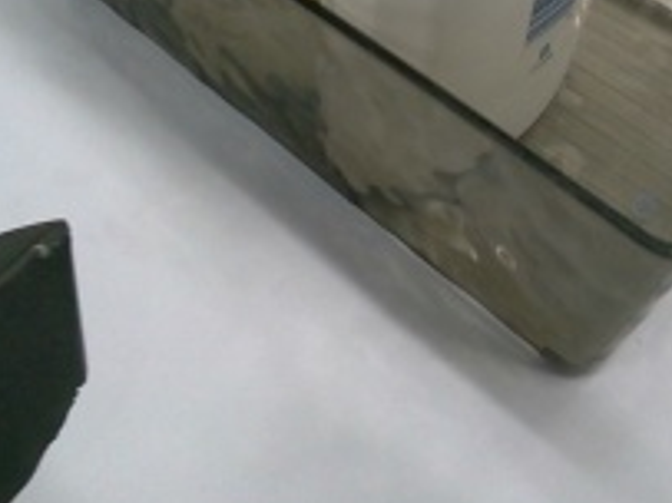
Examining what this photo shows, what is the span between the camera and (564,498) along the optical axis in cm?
18.7

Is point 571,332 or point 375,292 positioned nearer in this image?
point 571,332

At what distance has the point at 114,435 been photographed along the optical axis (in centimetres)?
19.9

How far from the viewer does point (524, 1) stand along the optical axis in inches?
6.77

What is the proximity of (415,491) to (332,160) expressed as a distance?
0.097 meters

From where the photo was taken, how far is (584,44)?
25.9cm

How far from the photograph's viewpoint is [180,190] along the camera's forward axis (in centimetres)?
23.5

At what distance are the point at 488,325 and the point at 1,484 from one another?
15.5cm

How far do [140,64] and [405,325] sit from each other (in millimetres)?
138

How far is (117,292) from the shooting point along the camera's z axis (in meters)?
0.218

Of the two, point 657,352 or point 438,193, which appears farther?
point 657,352

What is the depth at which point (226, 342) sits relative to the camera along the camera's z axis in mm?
210

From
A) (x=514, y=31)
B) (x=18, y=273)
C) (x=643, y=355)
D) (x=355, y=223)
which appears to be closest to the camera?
(x=18, y=273)

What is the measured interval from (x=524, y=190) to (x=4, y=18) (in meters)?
0.221

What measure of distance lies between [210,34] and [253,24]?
0.100 feet

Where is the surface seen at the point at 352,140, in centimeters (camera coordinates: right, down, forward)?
(0.5, -3.1, 20.0)

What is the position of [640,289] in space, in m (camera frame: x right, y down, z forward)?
(0.064, 0.008, 0.149)

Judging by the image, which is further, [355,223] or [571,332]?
[355,223]

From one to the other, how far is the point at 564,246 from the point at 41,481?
145 mm

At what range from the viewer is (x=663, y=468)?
0.190 metres

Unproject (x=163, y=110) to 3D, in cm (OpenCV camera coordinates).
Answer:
(-6.0, -4.9, 25.0)

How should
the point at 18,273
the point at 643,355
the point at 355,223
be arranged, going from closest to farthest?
the point at 18,273, the point at 643,355, the point at 355,223

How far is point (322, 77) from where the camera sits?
187 millimetres
